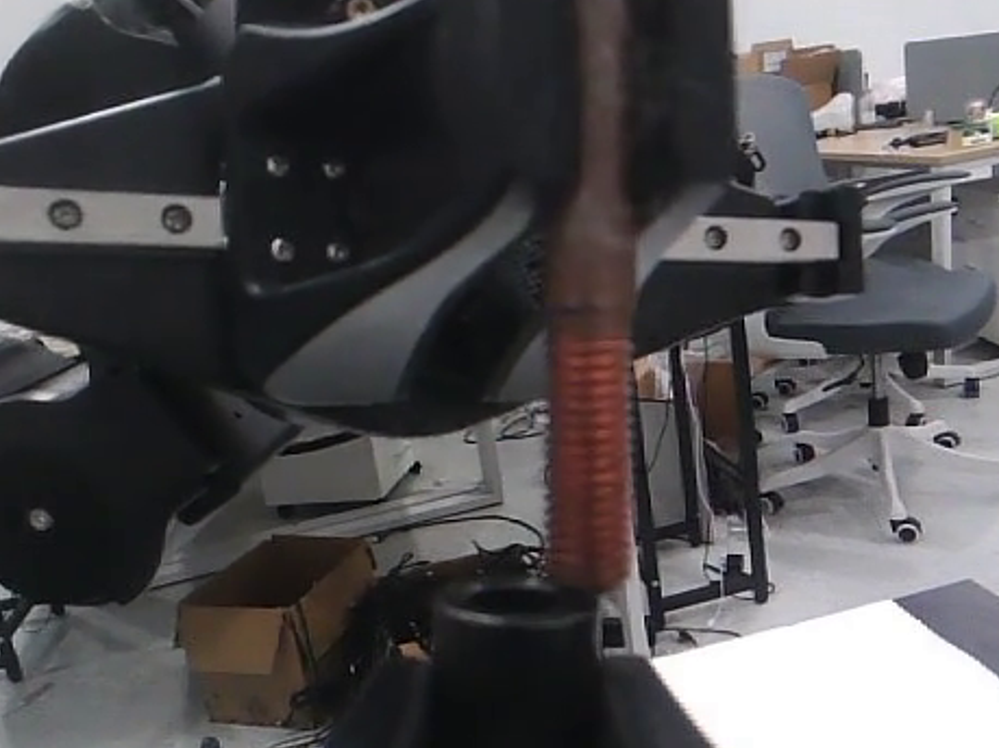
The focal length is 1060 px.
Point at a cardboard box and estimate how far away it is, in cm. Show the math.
Position in the image: (255, 629)
Edge pixels: (205, 700), (323, 539)
Span in the image = √((323 - 205)² + (700 - 539)²) = 200 px
True span ≈ 42.2 cm
Depth = focal length × true span / span in the image = 1060 × 42.2 / 200 = 223.7 cm
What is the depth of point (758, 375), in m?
3.36
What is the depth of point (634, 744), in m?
0.10
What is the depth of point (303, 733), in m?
2.12
